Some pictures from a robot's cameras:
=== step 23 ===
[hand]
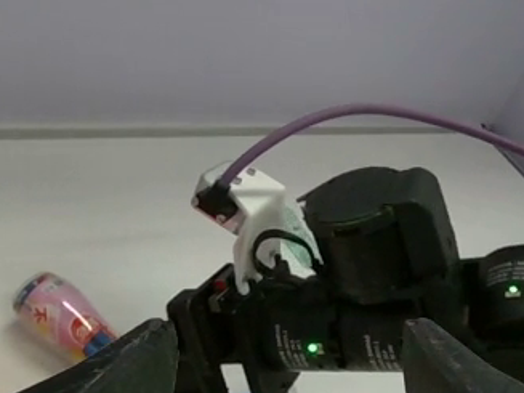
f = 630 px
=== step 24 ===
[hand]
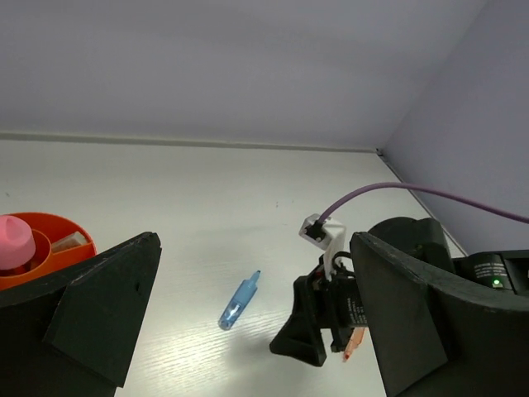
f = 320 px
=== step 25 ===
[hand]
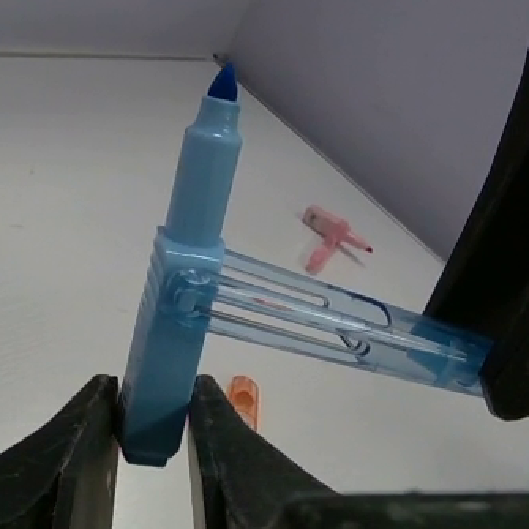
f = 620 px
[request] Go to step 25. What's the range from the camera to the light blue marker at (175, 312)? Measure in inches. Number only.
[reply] 4.5
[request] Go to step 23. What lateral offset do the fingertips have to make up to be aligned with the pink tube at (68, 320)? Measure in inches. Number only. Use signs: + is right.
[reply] -6.9
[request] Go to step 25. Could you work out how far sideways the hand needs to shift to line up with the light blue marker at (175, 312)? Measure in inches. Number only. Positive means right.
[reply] +0.2
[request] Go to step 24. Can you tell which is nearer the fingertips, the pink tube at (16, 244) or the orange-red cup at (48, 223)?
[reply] pink tube
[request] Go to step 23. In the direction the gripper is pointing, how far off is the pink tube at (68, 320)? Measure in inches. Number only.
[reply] 7.2
